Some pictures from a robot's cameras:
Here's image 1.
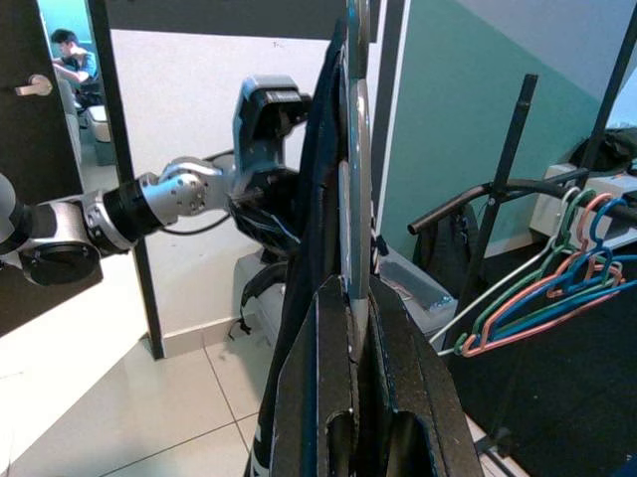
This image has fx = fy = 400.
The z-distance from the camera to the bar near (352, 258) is 8 centimetres.
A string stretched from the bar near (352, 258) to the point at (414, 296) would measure 101 centimetres.
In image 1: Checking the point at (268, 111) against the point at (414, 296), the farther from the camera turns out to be the point at (414, 296).
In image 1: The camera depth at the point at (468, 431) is 6 centimetres.
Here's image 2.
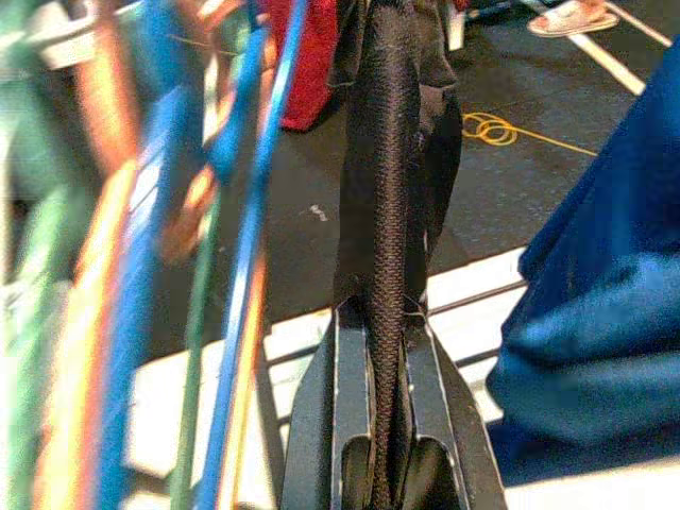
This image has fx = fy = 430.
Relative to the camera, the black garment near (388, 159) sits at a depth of 10 centimetres.
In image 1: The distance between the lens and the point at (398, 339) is 8 centimetres.
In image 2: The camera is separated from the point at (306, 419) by 7 centimetres.
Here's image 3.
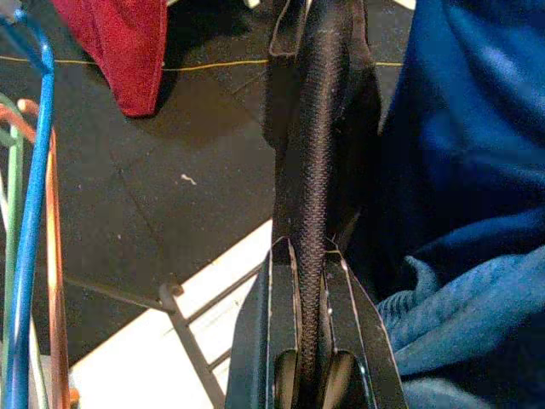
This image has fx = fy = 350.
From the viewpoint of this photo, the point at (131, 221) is 100 centimetres away.
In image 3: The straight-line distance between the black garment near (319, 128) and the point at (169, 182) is 100 centimetres.
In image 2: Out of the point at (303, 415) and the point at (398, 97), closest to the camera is the point at (303, 415).
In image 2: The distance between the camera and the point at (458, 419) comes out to 7 centimetres.
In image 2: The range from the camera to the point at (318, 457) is 7 centimetres.
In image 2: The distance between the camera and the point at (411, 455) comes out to 7 centimetres.
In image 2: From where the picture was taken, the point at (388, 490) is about 8 centimetres away.
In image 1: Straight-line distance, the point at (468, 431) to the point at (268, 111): 26 centimetres.
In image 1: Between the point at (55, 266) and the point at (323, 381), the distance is 39 centimetres.
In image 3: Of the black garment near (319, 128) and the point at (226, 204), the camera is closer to the black garment near (319, 128).
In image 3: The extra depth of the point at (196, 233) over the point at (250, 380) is 89 centimetres.
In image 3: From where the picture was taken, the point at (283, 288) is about 8 centimetres away.
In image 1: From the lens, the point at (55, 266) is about 37 centimetres away.
